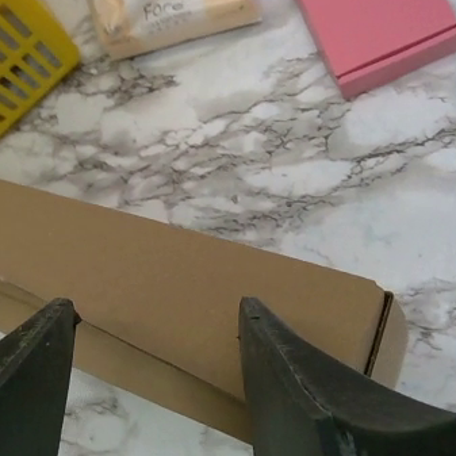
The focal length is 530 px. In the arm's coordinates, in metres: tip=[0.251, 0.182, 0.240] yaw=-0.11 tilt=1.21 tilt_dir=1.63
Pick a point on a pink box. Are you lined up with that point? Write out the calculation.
Pink box: at (379, 15)
Going straight down, the gripper lands at: (170, 317)
Offset right in the image ≈ 0.070 m
Offset up in the image ≈ 0.225 m
Image right, in the arm's axes = (cos(yaw), sin(yaw)) = (cos(-0.11), sin(-0.11)) = (0.994, -0.110)
Image up, in the arm's axes = (-sin(yaw), cos(yaw)) = (0.110, 0.994)
Move = offset right × image right + offset up × image up = 0.070 × (0.994, -0.110) + 0.225 × (0.110, 0.994) = (0.094, 0.216) m
New position = tip + move = (0.251, 0.182) + (0.094, 0.216) = (0.345, 0.398) m
Distance to move = √(0.094² + 0.216²) = 0.236 m
Lined up (within 0.02 m)? 0.236 ≥ 0.02, so no
